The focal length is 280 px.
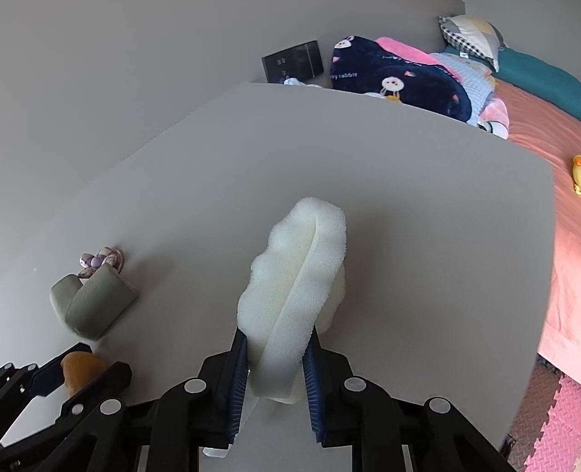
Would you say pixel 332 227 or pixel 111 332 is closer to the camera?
pixel 332 227

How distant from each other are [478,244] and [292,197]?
14.5 cm

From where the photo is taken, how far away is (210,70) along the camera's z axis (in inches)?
15.65

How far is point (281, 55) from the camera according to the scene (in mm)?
478

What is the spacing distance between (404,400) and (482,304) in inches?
2.93

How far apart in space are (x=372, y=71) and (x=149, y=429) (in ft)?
1.978

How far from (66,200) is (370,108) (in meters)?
0.428

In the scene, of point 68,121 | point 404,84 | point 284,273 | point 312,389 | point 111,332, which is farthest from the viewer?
point 404,84

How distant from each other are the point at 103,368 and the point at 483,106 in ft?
3.278

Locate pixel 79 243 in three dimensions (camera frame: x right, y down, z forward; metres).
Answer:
(-0.228, 0.003, 0.242)

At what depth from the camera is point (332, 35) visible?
0.559 m

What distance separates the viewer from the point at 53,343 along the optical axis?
16.2 centimetres

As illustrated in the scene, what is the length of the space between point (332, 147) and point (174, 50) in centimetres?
30.2

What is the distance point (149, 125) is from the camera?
36.5cm

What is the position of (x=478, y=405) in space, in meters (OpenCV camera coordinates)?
(0.099, 0.083, 0.100)

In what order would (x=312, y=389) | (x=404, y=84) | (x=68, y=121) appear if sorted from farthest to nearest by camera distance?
(x=404, y=84) > (x=68, y=121) > (x=312, y=389)

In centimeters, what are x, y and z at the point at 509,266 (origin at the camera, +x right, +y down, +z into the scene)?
(14.9, 1.6, 14.8)

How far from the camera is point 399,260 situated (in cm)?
16.7

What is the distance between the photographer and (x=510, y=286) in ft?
0.454

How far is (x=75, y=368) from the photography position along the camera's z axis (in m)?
0.118

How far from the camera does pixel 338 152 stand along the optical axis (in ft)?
0.832

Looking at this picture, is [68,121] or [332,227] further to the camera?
[68,121]
